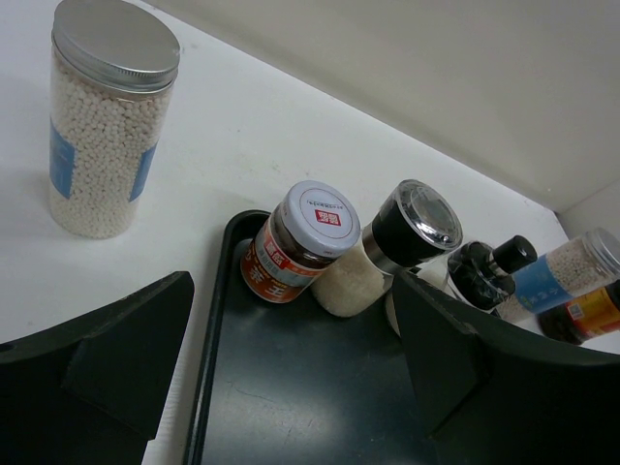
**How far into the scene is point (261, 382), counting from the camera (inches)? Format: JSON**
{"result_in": 11.1}

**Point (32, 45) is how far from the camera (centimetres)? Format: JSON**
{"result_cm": 34.7}

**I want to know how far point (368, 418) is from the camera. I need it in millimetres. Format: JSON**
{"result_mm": 310}

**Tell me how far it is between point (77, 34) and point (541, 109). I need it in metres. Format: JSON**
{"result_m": 0.710}

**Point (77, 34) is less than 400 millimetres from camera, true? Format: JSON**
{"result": true}

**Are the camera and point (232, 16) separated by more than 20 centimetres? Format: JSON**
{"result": true}

